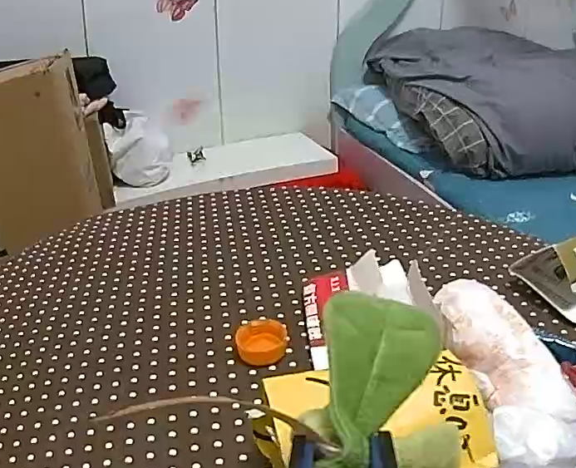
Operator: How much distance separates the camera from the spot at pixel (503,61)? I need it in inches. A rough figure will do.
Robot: It's 54 in away.
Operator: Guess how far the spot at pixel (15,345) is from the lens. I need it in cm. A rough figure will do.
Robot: That's 32 cm.
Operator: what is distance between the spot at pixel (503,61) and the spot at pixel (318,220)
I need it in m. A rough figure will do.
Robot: My estimate is 1.21 m.
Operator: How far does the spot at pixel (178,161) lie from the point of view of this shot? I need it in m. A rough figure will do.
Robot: Somewhere near 1.57 m.
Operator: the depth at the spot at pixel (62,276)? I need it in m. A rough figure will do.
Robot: 0.40 m.
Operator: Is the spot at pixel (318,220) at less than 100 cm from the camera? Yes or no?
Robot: Yes
